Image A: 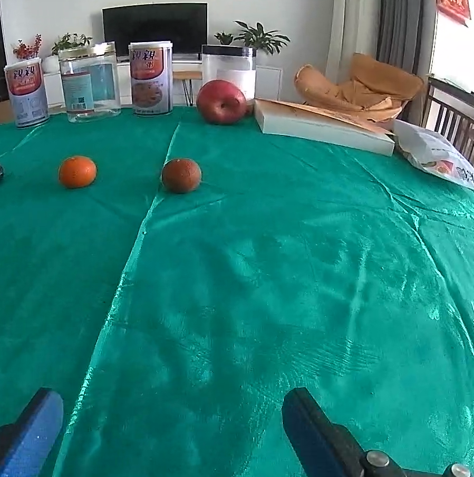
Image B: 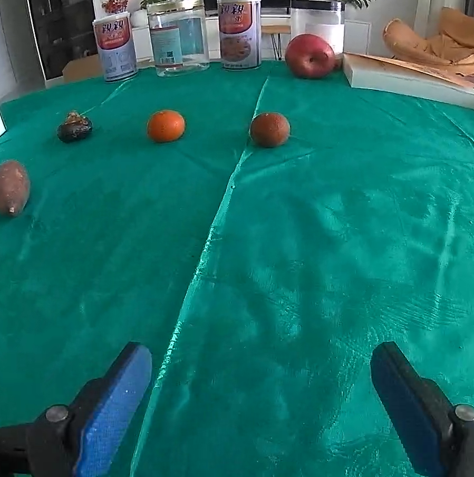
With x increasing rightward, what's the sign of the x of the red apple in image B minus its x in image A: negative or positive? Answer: Positive
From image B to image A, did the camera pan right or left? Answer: Right
